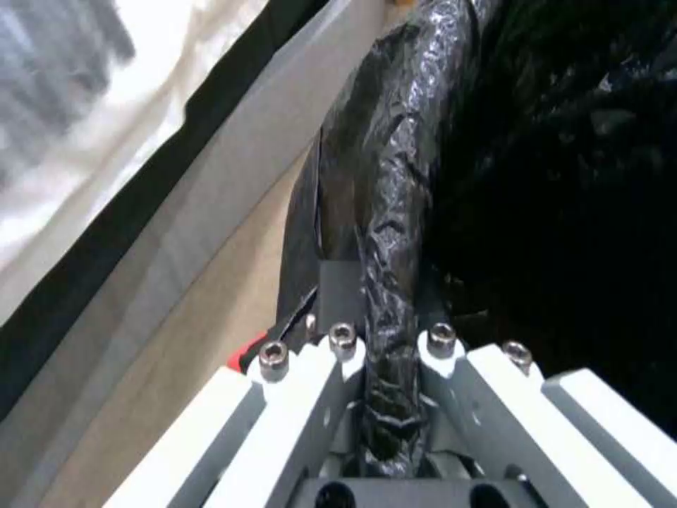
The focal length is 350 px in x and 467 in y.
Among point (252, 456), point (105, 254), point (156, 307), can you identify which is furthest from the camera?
point (156, 307)

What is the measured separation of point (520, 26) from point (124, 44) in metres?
0.366

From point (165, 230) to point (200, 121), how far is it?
0.144m

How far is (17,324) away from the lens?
33.6 centimetres

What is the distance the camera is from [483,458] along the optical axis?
0.269 ft

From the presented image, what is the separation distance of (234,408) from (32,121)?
33.1 centimetres

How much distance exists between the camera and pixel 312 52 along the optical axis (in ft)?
2.539

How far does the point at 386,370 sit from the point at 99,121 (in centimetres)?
37.0

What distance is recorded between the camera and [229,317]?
61.2 cm

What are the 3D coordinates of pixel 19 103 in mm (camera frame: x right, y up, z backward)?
(-257, 91, -275)

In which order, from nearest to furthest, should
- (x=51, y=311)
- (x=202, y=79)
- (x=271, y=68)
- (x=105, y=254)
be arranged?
(x=51, y=311) < (x=105, y=254) < (x=202, y=79) < (x=271, y=68)

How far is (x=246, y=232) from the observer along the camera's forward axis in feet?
2.365

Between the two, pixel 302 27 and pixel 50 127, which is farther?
pixel 302 27

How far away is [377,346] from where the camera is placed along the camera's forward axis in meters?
0.093

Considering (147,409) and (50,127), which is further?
(147,409)

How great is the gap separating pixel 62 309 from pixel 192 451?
1.403 ft

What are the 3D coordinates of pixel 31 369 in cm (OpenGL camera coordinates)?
(-32.9, -9.3, -36.6)

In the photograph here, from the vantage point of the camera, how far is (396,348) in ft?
0.301

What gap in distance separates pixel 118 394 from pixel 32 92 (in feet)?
1.279

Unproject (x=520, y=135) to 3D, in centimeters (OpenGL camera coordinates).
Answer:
(9.5, 4.7, -17.9)

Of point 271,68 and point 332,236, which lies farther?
point 271,68

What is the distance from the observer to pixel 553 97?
167mm

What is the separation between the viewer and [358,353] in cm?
9.7
